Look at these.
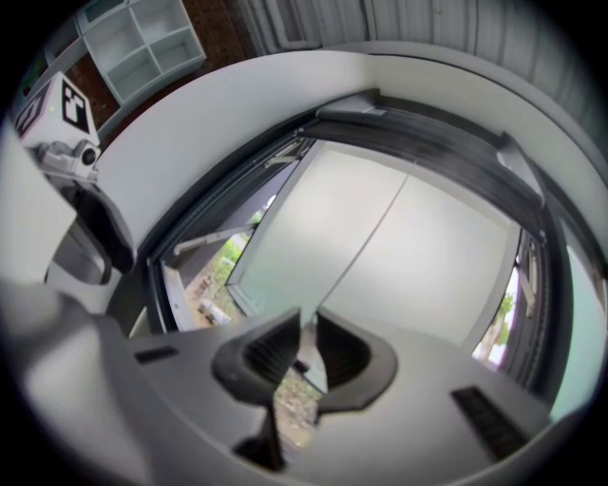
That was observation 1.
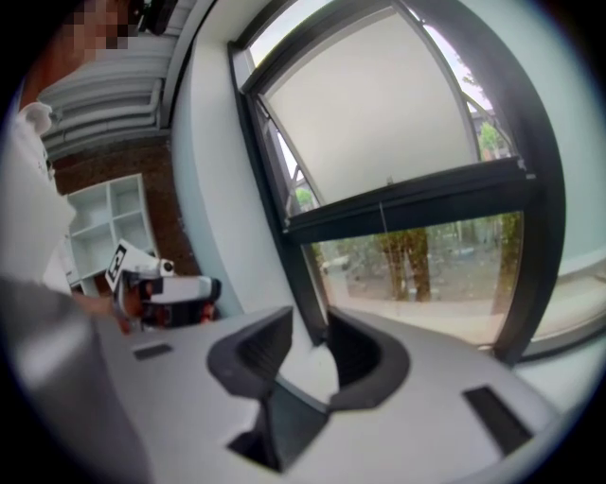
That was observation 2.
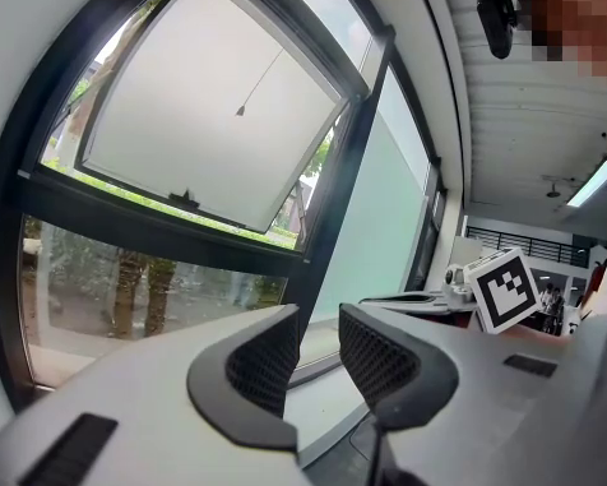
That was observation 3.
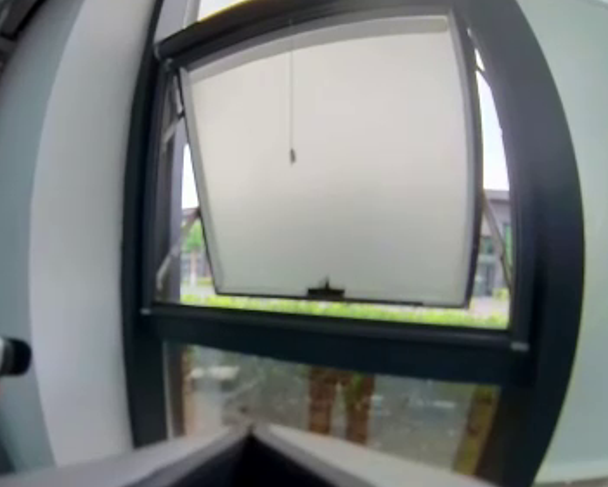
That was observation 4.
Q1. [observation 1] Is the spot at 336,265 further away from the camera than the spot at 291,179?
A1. no

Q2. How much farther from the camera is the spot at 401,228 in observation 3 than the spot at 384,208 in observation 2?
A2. 126.7 cm

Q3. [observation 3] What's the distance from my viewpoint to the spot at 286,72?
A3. 58.8 cm

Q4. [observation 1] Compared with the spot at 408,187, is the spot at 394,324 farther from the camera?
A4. no

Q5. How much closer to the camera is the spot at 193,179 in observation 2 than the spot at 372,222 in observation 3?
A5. 76.3 cm

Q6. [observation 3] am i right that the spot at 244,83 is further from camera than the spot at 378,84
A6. no

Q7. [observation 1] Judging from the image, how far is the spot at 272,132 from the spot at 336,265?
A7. 49.5 cm

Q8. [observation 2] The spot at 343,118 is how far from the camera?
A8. 52.0 cm

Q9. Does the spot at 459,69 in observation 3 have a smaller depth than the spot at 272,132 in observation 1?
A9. no

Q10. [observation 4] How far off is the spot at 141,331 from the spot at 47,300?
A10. 26.6 cm

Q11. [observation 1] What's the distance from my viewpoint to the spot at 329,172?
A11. 51.8 cm

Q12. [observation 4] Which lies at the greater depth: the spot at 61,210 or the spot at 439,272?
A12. the spot at 439,272

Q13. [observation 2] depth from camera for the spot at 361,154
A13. 58.1 cm

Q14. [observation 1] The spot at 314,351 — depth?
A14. 37.8 cm

